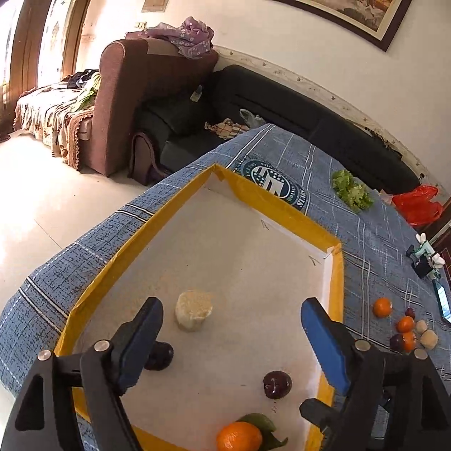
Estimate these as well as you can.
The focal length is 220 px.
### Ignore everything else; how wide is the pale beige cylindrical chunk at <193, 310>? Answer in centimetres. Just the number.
2.9

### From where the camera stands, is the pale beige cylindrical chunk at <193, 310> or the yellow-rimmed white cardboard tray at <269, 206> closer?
pale beige cylindrical chunk

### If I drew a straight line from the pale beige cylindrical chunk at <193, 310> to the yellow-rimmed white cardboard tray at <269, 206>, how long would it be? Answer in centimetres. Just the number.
19.9

